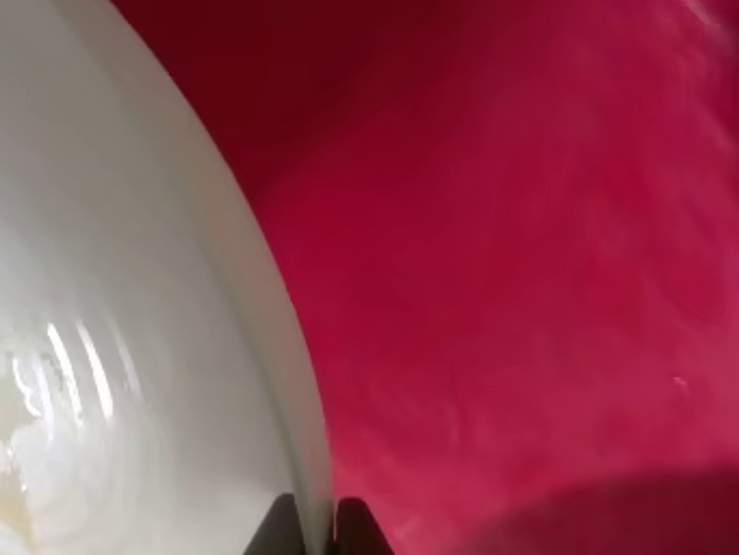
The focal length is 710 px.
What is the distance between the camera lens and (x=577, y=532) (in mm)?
156

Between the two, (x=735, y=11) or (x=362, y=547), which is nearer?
(x=362, y=547)

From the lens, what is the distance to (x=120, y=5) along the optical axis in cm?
15.4

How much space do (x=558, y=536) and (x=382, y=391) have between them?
5.0cm

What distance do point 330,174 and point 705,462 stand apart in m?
0.092

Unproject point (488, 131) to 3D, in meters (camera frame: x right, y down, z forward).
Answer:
(0.021, -0.027, 0.130)

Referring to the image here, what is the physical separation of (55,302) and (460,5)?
84 millimetres

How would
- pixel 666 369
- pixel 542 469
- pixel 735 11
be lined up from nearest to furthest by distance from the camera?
pixel 735 11 → pixel 666 369 → pixel 542 469

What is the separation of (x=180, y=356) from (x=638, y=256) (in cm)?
8.0

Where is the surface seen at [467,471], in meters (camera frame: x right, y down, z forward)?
(0.022, 0.044, 0.162)

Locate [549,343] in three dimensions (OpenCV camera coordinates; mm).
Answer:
(35, 13, 141)

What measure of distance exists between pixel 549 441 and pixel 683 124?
0.069 meters

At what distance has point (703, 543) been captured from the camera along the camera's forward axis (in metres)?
0.144

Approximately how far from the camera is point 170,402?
0.107 metres

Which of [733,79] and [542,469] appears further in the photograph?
[542,469]

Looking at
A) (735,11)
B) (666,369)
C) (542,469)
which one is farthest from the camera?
(542,469)

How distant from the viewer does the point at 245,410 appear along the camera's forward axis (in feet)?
0.338

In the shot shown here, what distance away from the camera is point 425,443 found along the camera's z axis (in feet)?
0.539

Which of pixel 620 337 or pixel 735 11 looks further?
pixel 620 337

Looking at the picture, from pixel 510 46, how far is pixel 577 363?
0.061 meters

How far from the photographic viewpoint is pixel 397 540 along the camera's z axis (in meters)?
0.181

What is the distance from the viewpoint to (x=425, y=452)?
0.165 metres

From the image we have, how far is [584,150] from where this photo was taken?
0.124 m
